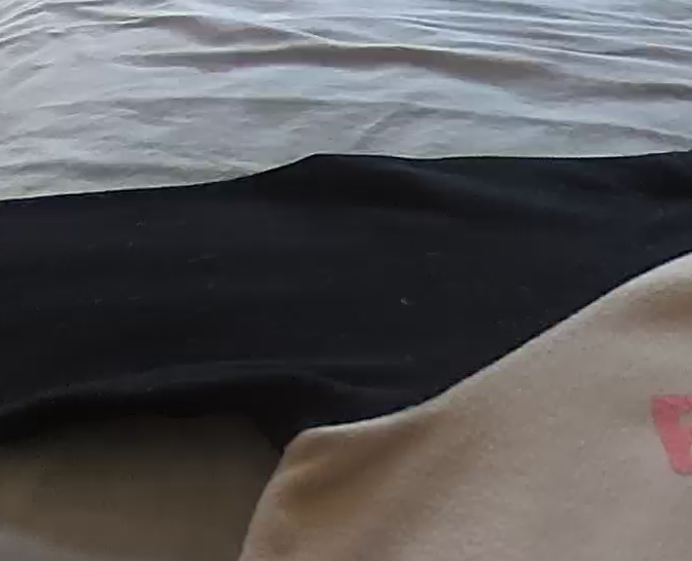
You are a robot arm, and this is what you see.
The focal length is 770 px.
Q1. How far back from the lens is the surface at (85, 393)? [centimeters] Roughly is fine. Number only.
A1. 19

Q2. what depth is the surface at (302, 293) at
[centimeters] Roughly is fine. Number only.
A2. 23

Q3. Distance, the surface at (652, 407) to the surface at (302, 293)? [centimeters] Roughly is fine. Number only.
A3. 11

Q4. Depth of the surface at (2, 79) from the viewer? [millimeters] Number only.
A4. 415

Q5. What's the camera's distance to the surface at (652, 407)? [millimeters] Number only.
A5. 189

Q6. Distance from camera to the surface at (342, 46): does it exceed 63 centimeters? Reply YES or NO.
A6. NO

